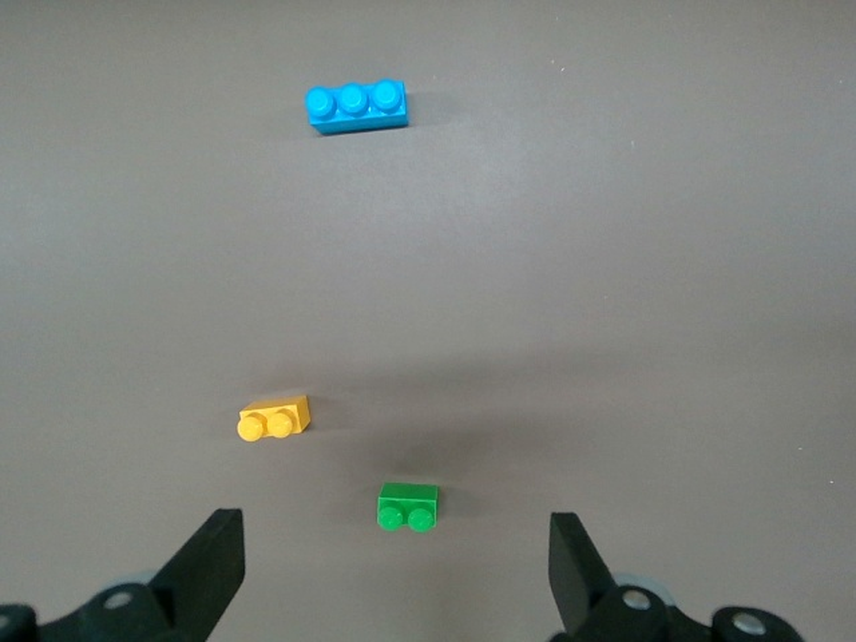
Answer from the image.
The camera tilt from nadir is 8°.
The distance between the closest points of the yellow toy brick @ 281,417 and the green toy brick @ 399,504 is 107 mm.
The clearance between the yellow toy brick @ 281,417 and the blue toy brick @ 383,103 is 274 mm.
